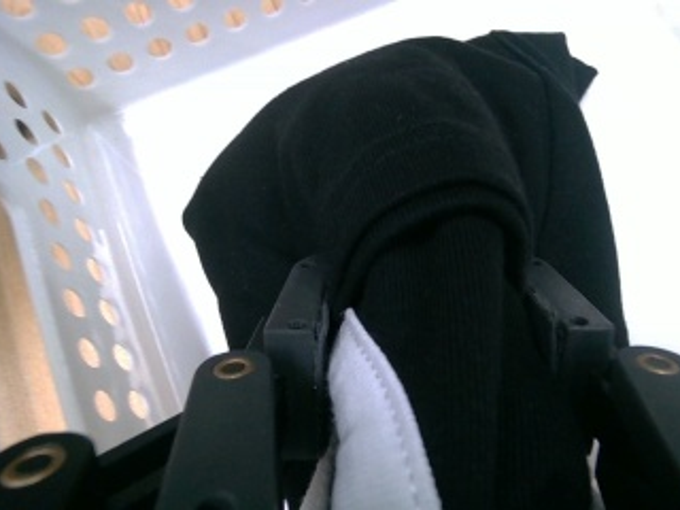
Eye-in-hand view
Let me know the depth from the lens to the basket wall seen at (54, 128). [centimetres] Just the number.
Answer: 17.2
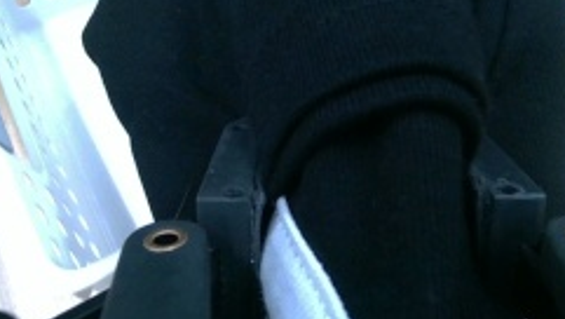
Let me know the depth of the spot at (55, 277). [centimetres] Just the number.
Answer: 16.3
